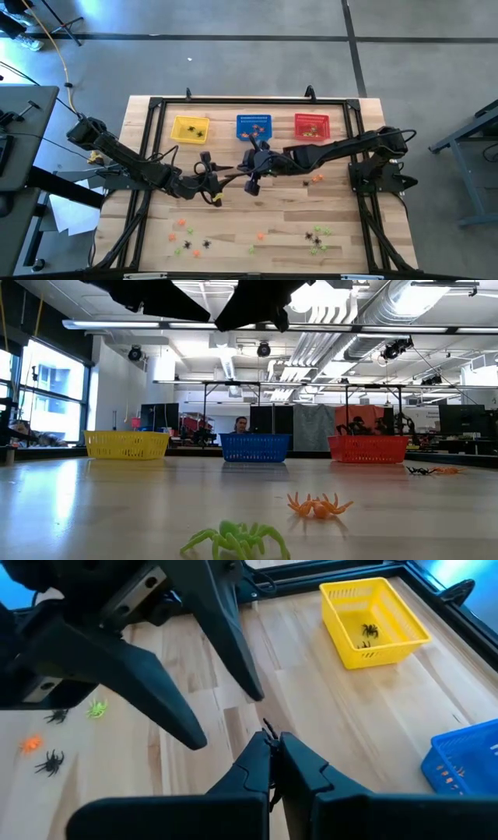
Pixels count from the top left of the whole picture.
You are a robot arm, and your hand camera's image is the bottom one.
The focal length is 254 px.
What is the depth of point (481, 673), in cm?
37.3
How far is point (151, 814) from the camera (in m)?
0.035
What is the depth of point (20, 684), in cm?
12.0
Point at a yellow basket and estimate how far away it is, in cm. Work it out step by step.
Position in the image: (409, 624)
Edge pixels: (330, 636), (403, 602)
Size in pixels = √((403 − 330)² + (636 − 602)²) = 81 px
Real size ≈ 11.8 cm
Depth = focal length × real size ÷ size in pixels = 254 × 11.8 ÷ 81 = 37.0 cm
